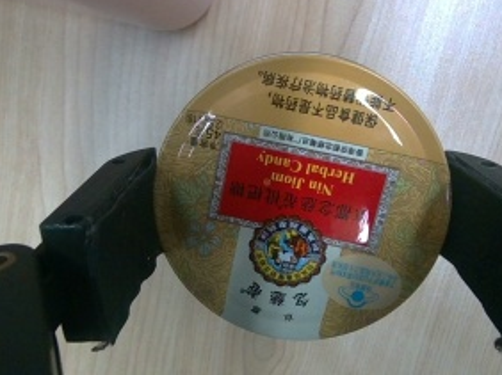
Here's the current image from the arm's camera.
The round tin has a width of 67 mm.
The distance between the lens and the round tin is 86 mm.
